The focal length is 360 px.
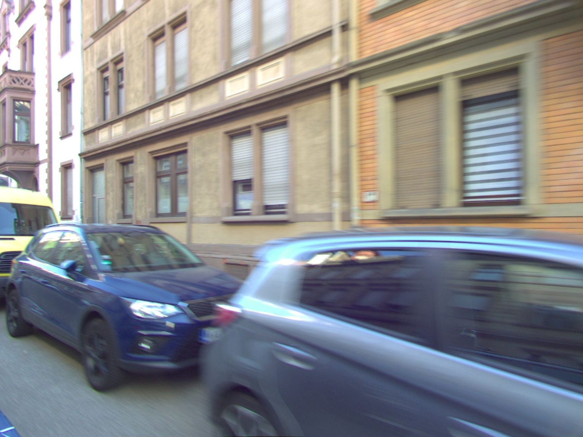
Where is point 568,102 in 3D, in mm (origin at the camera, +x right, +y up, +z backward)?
(3376, 1373, -4686)

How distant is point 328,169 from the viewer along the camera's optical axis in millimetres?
6751

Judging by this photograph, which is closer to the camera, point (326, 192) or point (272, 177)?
point (326, 192)

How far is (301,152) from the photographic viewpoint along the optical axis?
7131 millimetres

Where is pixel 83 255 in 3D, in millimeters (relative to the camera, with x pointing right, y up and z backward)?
(-2354, -410, -3966)

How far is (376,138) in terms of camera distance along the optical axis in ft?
20.2

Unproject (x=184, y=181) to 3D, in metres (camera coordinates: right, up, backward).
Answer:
(-3.16, 1.05, -10.51)

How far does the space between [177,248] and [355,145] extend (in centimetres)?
343

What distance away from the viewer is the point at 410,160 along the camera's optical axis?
6.08 metres

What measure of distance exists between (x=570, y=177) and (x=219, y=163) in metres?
6.48

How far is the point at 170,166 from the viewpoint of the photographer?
10.2m

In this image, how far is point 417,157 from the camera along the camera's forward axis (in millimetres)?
5945

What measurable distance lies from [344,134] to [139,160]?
6974 mm

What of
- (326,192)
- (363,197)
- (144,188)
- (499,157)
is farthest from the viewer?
(144,188)

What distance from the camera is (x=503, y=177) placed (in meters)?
5.42

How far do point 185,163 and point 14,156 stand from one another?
11196 millimetres

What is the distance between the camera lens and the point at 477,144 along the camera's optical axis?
5.64 m

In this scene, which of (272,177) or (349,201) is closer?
(349,201)

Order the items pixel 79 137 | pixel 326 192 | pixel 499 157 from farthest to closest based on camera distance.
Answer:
pixel 79 137, pixel 326 192, pixel 499 157

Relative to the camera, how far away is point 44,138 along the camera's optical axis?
15.5 m

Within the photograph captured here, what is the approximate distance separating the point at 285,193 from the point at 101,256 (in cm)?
412

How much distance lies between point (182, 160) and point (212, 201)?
247 centimetres

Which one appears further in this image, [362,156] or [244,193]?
[244,193]
